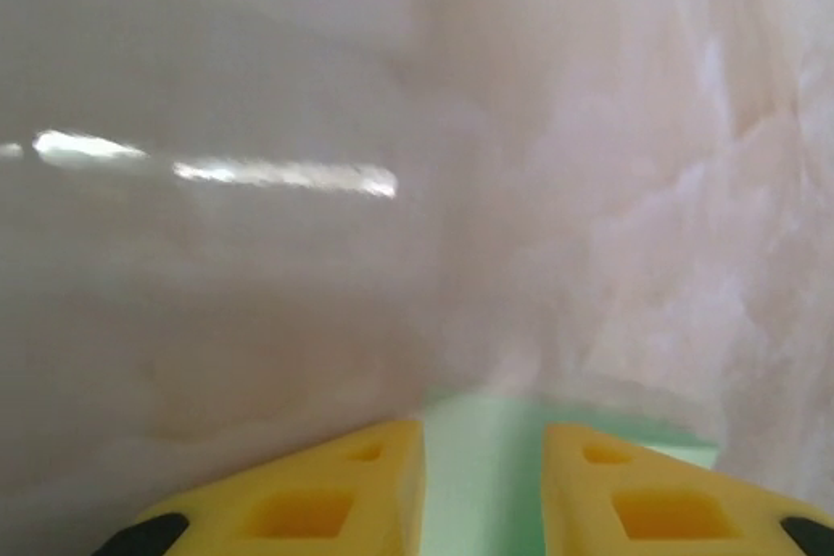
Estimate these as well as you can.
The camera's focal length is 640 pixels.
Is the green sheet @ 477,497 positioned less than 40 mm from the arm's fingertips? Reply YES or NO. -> YES
